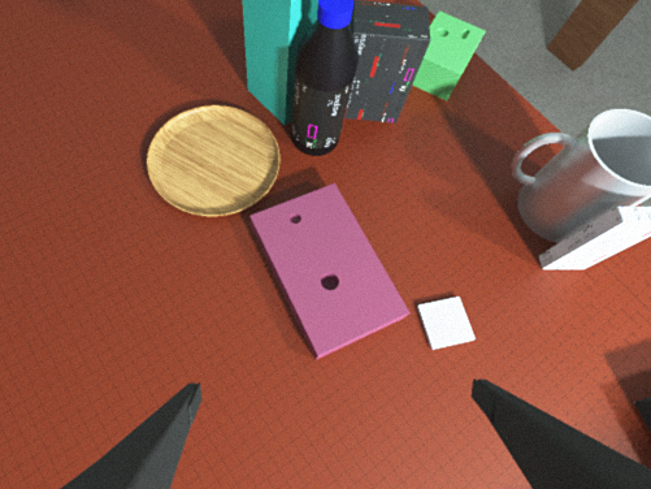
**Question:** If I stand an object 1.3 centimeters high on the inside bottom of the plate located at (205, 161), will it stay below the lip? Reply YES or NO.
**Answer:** NO

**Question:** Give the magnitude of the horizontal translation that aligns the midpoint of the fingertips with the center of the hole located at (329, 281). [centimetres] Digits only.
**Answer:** 13.0

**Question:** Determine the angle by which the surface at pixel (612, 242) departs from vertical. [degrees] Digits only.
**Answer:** 0

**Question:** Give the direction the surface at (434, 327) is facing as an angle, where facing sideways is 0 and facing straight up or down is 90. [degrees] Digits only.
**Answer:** 89

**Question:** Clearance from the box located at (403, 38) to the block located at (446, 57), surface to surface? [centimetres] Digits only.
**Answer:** 2.7

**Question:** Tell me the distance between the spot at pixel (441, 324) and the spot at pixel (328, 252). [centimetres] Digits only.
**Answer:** 13.9

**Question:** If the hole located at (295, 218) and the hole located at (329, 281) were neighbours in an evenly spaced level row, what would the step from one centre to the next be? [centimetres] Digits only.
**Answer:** 7.9

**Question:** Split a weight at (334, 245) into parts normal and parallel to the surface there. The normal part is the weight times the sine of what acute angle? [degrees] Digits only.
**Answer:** 90

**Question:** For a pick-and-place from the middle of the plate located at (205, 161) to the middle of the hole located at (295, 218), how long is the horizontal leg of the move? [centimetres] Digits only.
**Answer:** 12.5

